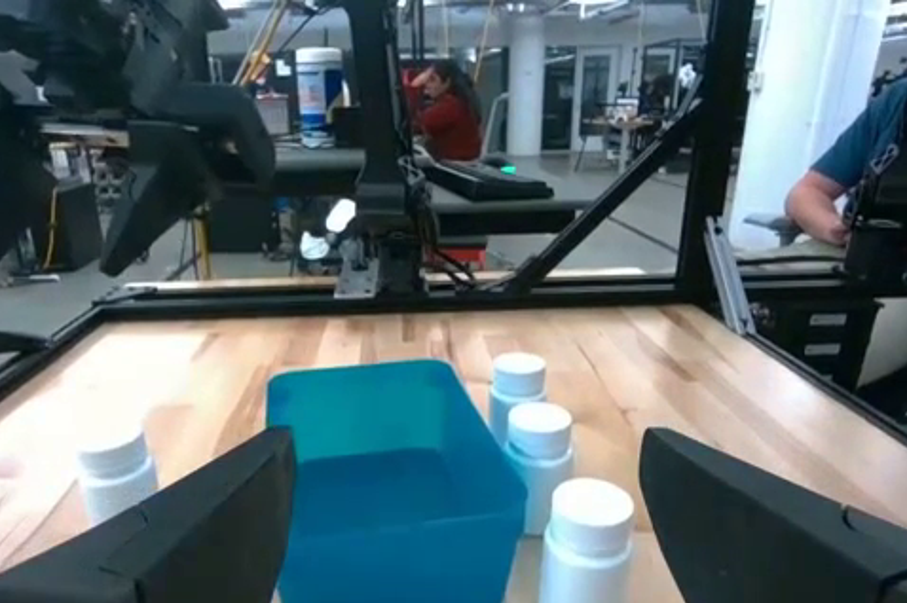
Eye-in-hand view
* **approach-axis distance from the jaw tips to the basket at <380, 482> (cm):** 28.0
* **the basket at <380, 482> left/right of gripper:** left
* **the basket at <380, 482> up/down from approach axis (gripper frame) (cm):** 18.3 down
